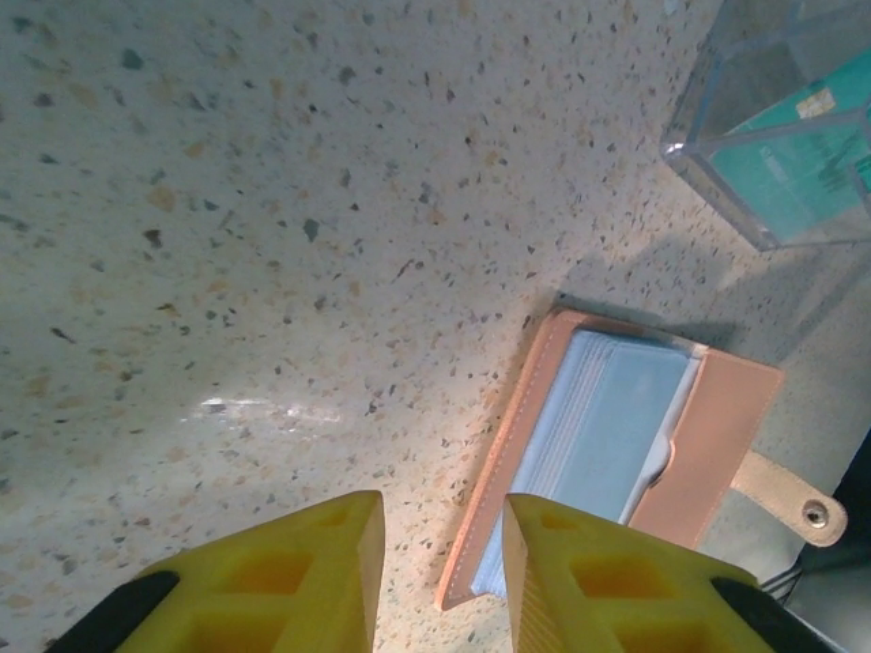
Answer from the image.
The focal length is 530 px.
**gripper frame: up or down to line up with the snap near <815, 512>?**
down

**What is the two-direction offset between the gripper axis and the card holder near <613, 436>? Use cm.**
right 5.7 cm / down 4.2 cm

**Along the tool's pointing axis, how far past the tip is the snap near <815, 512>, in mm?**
approx. 100 mm

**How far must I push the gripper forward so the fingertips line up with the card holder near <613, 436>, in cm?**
approx. 7.6 cm

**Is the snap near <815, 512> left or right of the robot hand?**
right

